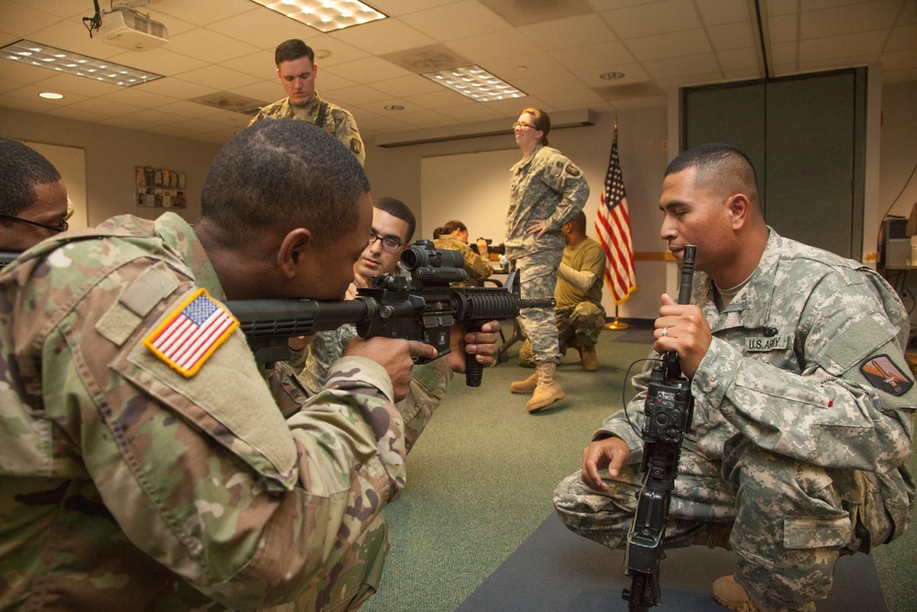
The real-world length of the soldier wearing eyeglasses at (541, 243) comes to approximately 152 centimetres.
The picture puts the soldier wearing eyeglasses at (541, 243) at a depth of 399 centimetres.
